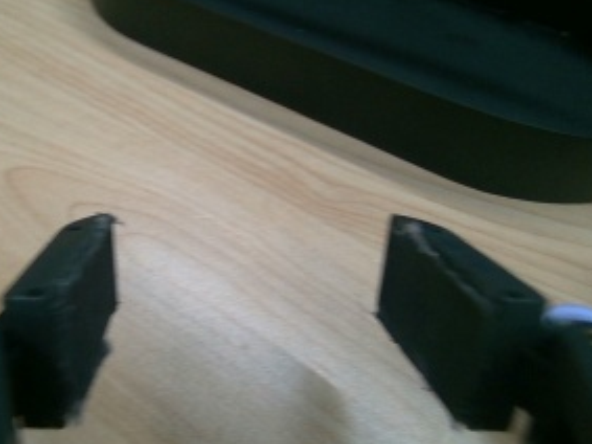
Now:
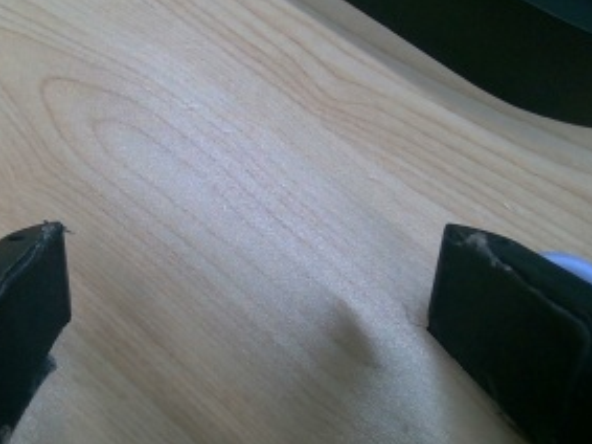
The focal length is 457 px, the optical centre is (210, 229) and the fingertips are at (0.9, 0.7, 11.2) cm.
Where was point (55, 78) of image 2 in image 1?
[81, 204]
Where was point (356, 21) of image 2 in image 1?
[335, 139]
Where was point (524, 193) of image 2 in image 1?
[513, 262]
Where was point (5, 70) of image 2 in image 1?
[36, 200]
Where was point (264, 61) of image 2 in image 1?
[263, 175]
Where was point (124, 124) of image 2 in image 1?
[146, 237]
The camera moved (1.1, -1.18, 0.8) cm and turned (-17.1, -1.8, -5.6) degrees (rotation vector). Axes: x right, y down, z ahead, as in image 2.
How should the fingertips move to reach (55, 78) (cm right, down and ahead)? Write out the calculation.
Same point in image 1: (81, 204)
Lens distortion: small
Corrected for the turn = (81, 204) rotated by (17.1, 1.8, 5.6) degrees = (98, 49)
Disparity in x = 98 - 55 = 43 px
Pixels from centre = 98 - 210 = -112 px
Depth = (focal length * move right - pixels from centre * move ahead) / disparity = (457 * 1.1 - (-112) * 0.8) / 43 = (502.7 - (-89.6)) / 43 = 592.3 / 43 = 13.8 cm
Right of the camera = (x - centre x) * depth / focal length = (55 - 210) * 13.8 / 457 = -4.7 cm
Down from the camera = (y - centre y) * depth / focal length = (78 - 229) * 13.8 / 457 = -4.6 cm
Offset = (right, down, depth) - fingertips = (-4.7, -4.6, 13.8) - (0.9, 0.7, 11.2) = (-5.6, -5.3, 2.6) cm
Between the fingers? no
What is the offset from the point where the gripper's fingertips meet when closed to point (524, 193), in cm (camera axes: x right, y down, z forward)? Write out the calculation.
Same point in image 1: (513, 262)
Lens distortion: small
Corrected for the turn = (513, 262) rotated by (17.1, 1.8, 5.6) degrees = (540, 155)
Disparity in y = 155 - 193 = -38 px
Pixels from centre = 155 - 229 = -74 px
Depth = (focal length * move down - pixels from centre * move ahead) / disparity = (457 * (-1.18) - (-74) * 0.8) / (-38) = (-539.26 - (-59.2)) / (-38) = -480.06 / (-38) = 12.6 cm
Right of the camera = (x - centre x) * depth / focal length = (524 - 210) * 12.6 / 457 = 8.7 cm
Down from the camera = (y - centre y) * depth / focal length = (193 - 229) * 12.6 / 457 = -1.0 cm
Offset = (right, down, depth) - fingertips = (8.7, -1.0, 12.6) - (0.9, 0.7, 11.2) = (7.8, -1.7, 1.4) cm
Between the fingers? no
